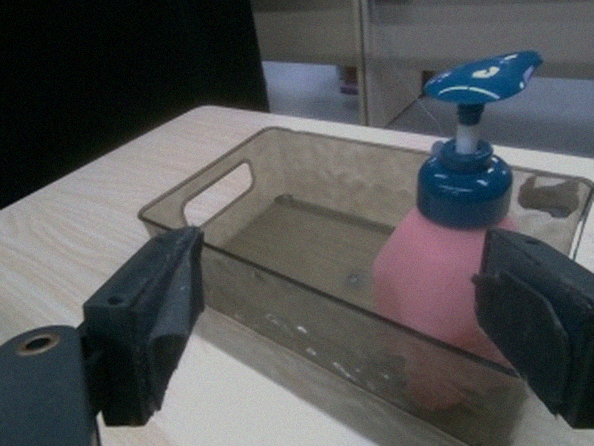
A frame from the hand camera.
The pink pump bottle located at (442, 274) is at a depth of 17cm.
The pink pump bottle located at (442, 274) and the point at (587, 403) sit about 10cm from each other.
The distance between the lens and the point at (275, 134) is 37cm.
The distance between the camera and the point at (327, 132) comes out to 53cm.
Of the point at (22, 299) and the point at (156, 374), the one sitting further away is the point at (22, 299).
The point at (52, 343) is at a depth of 6cm.
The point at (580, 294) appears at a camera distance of 7cm.
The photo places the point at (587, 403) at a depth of 7cm.
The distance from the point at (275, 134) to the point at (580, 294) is 33cm.
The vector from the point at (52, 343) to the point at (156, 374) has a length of 2cm.
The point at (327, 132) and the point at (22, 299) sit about 38cm from each other.
